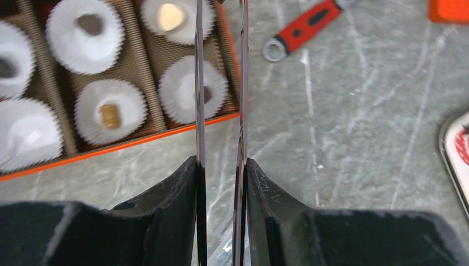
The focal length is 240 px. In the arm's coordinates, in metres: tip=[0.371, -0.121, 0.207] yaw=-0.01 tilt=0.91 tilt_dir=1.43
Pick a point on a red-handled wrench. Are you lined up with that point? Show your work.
Red-handled wrench: pixel (302, 30)
Where the gripper would land if lowered vertically: (208, 148)
Error right in the picture ≈ 0.127 m
Error up in the picture ≈ 0.166 m
Picture right, in the arm's axes = (cos(yaw), sin(yaw)) = (cos(-0.01), sin(-0.01)) = (1.000, -0.010)
Picture up, in the arm's axes = (-sin(yaw), cos(yaw)) = (0.010, 1.000)
Move = error right * picture right + error up * picture up = 0.127 * (1.000, -0.010) + 0.166 * (0.010, 1.000) = (0.129, 0.165) m
New position = tip + move = (0.371, -0.121) + (0.129, 0.165) = (0.500, 0.044) m
Length of the move = sqrt(0.129^2 + 0.165^2) = 0.209 m
Lined up (within 0.02 m)? 0.209 >= 0.02, so no
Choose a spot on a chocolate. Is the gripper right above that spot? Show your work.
Chocolate: pixel (90, 23)
Where the gripper would land if lowered vertically: (208, 148)
Error right in the picture ≈ -0.149 m
Error up in the picture ≈ 0.154 m
Picture right, in the arm's axes = (cos(yaw), sin(yaw)) = (cos(-0.01), sin(-0.01)) = (1.000, -0.010)
Picture up, in the arm's axes = (-sin(yaw), cos(yaw)) = (0.010, 1.000)
Move = error right * picture right + error up * picture up = -0.149 * (1.000, -0.010) + 0.154 * (0.010, 1.000) = (-0.147, 0.155) m
New position = tip + move = (0.371, -0.121) + (-0.147, 0.155) = (0.224, 0.034) m
Length of the move = sqrt((-0.147)^2 + 0.155^2) = 0.214 m
Lined up (within 0.02 m)? 0.214 >= 0.02, so no
